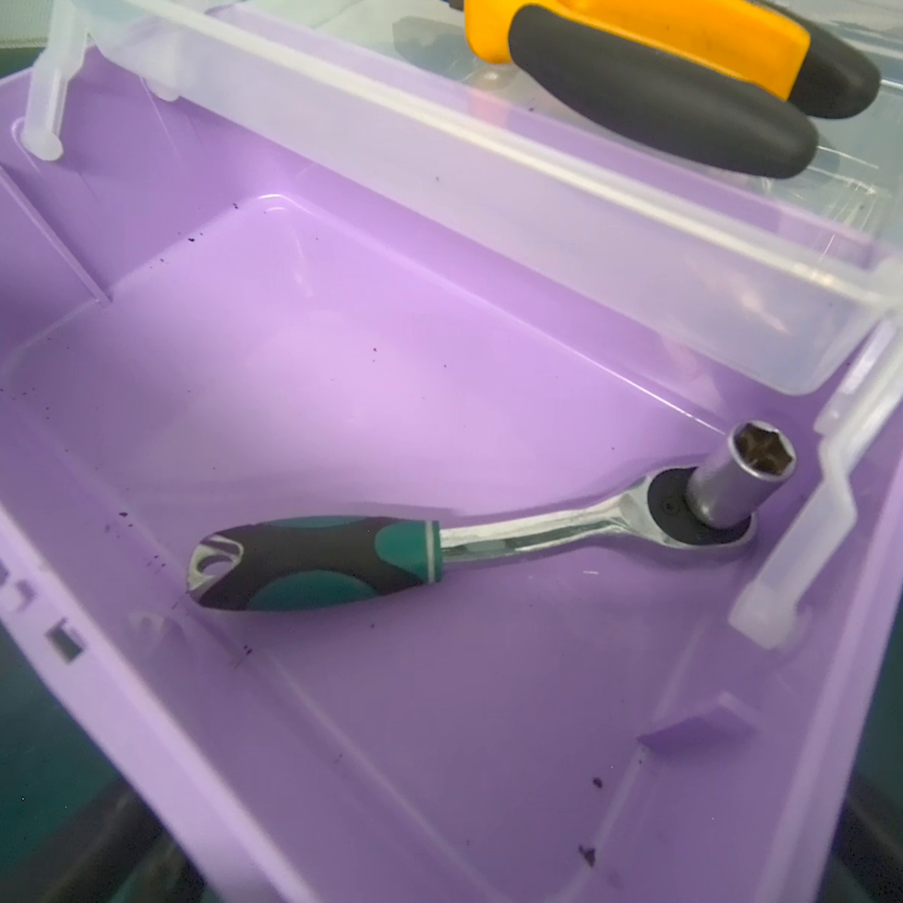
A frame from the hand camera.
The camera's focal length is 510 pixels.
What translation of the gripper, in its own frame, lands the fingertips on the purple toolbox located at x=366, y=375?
40 mm left, 24 mm up and 122 mm forward
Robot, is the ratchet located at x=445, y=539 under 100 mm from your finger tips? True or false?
true
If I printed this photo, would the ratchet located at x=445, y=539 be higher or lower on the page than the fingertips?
higher
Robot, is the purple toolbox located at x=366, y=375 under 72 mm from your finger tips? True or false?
false
